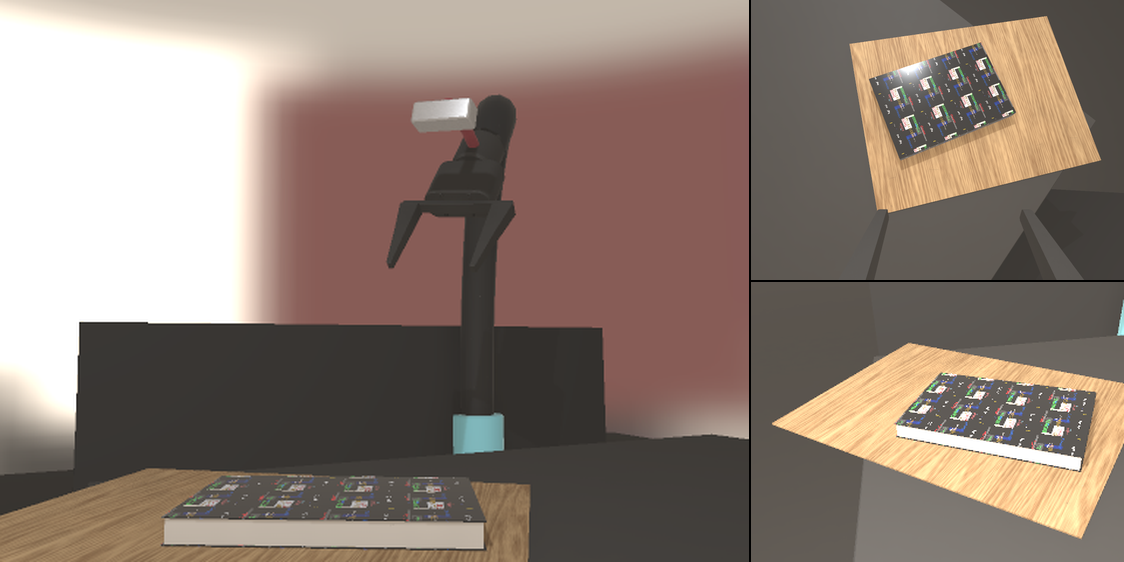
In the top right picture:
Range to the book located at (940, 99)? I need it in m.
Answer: Approximately 0.368 m.
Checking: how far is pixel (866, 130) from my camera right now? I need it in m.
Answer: Looks like 0.366 m.
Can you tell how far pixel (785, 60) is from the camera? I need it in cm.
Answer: Somewhere near 38.2 cm.
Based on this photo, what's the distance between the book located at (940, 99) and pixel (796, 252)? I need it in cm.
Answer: I get 34.2 cm.
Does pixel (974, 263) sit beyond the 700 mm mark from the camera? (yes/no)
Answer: no
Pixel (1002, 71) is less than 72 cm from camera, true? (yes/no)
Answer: yes
